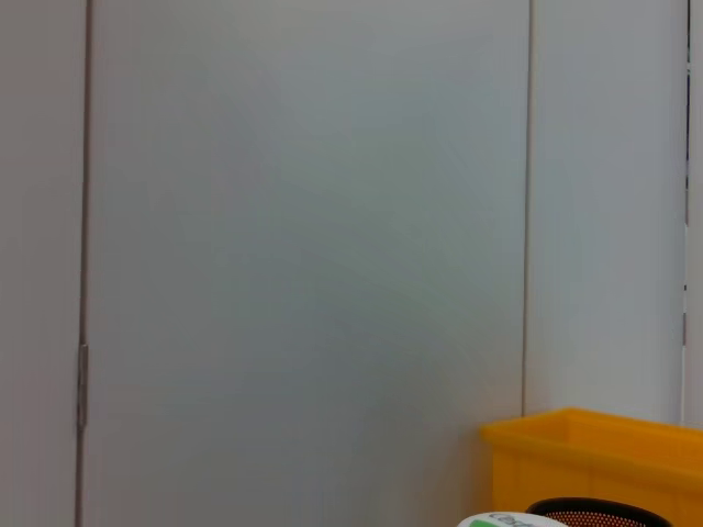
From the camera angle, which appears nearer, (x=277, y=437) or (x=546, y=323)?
(x=277, y=437)

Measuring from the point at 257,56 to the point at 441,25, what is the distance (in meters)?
0.185

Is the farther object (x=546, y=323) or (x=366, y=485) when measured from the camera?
(x=546, y=323)

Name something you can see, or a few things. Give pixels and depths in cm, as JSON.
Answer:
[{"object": "trash can", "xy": [599, 462], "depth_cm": 48.5}]

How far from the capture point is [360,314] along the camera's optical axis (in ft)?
1.589

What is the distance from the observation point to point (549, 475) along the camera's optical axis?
0.515 metres

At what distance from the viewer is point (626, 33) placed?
0.772 metres

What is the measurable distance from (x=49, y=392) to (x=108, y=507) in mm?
75

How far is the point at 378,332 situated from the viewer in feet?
1.629

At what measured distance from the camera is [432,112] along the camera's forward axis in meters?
0.529

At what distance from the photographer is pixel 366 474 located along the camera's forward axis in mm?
494

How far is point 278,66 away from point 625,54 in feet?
1.679

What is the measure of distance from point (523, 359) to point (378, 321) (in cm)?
19.7

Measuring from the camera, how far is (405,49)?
507 mm

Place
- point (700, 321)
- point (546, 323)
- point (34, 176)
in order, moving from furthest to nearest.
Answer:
point (700, 321), point (546, 323), point (34, 176)

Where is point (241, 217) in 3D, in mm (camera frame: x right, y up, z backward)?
(-64, 30, -416)

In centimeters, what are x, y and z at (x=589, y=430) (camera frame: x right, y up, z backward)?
(22.7, -15.3, -62.4)

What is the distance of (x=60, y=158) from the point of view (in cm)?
34.4
